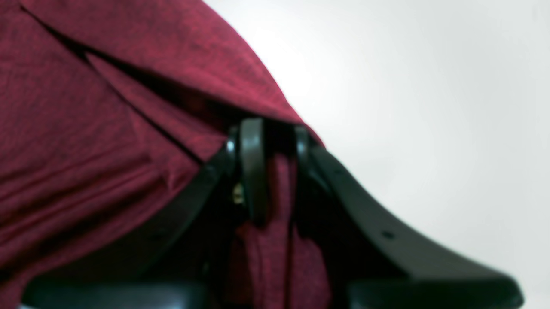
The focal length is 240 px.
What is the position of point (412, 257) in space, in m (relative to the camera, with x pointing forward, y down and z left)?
(0.050, 0.022, -0.029)

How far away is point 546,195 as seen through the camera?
10.8 cm

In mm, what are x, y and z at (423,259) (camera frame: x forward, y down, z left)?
(49, 22, -31)

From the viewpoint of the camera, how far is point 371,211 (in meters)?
0.07

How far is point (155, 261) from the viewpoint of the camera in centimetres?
4.8

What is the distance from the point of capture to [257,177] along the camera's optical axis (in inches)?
3.51

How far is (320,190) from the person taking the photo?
8.2cm

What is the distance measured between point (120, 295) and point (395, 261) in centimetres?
5.0

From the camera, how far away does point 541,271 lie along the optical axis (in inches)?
4.12

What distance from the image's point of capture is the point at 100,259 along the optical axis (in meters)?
0.05

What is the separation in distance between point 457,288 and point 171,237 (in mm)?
57

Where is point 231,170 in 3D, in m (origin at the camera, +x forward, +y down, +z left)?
(0.088, 0.006, 0.016)

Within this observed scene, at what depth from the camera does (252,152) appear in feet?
0.28

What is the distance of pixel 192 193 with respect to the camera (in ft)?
0.24

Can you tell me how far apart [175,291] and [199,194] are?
37 millimetres
